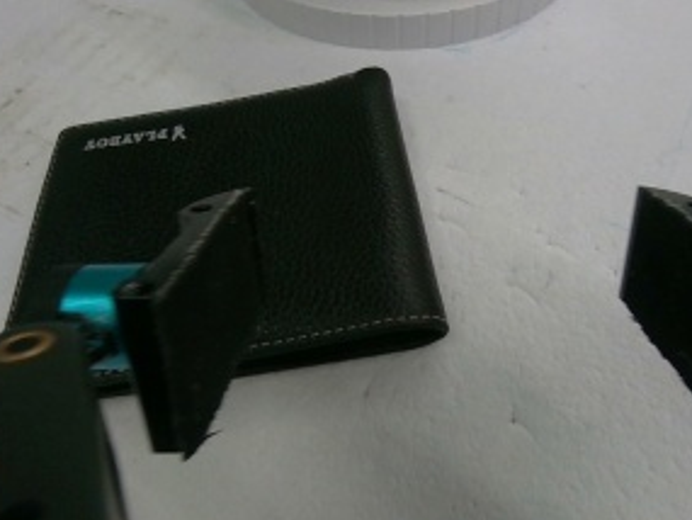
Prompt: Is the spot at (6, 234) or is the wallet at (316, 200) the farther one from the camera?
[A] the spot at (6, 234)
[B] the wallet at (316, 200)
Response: A

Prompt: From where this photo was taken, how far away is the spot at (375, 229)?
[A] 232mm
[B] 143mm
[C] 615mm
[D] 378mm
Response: B

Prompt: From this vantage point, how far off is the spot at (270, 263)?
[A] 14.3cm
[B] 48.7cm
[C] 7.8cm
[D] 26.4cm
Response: A

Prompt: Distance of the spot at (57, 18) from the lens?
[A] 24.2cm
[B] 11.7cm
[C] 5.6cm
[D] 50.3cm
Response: A

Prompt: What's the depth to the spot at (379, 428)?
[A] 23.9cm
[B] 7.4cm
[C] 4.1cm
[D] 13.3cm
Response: D

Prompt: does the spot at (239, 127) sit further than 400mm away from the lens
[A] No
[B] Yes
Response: A

